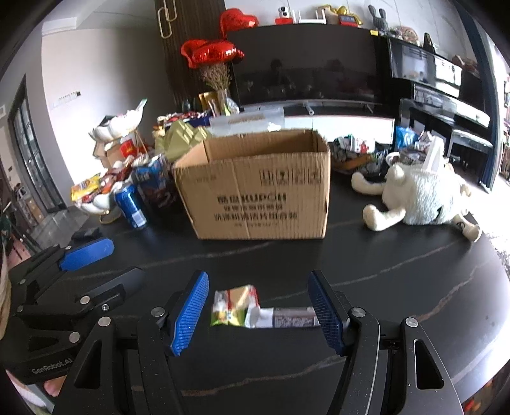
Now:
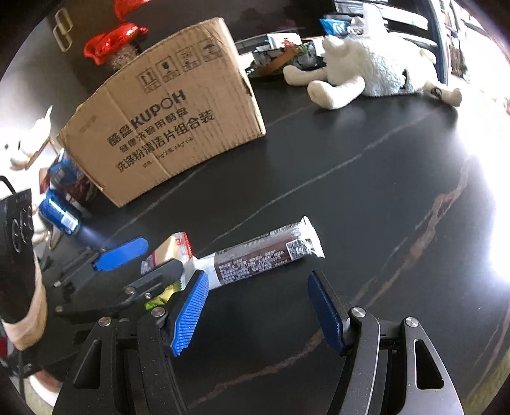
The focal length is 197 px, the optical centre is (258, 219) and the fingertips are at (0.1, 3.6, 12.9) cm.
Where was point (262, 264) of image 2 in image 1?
[298, 323]
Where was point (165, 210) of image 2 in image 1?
[239, 262]
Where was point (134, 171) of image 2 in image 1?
[225, 224]
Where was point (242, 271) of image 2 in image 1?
[287, 323]
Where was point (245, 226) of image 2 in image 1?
[294, 298]
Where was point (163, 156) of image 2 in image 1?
[252, 225]
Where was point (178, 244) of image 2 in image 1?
[250, 294]
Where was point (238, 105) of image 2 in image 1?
[315, 216]
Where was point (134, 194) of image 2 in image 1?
[215, 236]
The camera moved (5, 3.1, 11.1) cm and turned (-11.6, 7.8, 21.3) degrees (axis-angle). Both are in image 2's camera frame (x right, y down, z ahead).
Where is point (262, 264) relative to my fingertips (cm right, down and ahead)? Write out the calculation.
Match in image 1: (298, 323)
Lens distortion: too large to triangulate
Depth: about 12.6 cm
Right of the camera = (x - centre x) * depth / focal length = (262 - 258) * 12.6 / 197 = 0.3 cm
Down from the camera = (y - centre y) * depth / focal length = (264 - 219) * 12.6 / 197 = 2.9 cm
From the fingertips = (right, down, depth) - fingertips = (0.3, 2.9, 12.6) - (0.1, 3.6, 12.9) = (0.2, -0.7, -0.3) cm
If I closed now, would that point be between the fingertips? yes
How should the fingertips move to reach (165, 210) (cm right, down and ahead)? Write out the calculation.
Match in image 1: (239, 262)
Lens distortion: too large to triangulate
Depth: about 20.7 cm
Right of the camera: about -10.6 cm
Down from the camera: about -1.1 cm
From the fingertips = (right, down, depth) - fingertips = (-10.6, -1.1, 20.7) - (0.1, 3.6, 12.9) = (-10.7, -4.7, 7.8) cm
If I closed now, would that point be between the fingertips? no
